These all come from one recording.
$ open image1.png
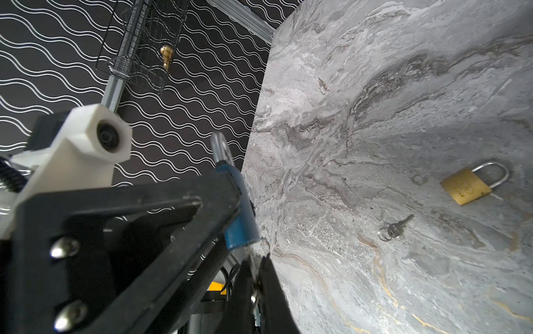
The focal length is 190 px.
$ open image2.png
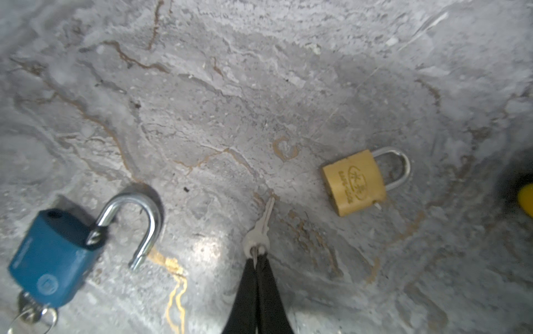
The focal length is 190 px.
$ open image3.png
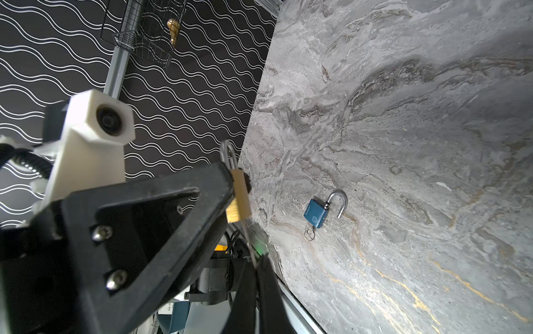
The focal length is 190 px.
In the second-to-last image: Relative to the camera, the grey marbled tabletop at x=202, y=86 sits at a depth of 4.2 inches.
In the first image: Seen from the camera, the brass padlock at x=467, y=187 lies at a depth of 6.5 inches.
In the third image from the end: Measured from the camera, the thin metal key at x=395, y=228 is 8.3 inches away.
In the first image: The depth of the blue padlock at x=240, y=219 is 3.1 inches.
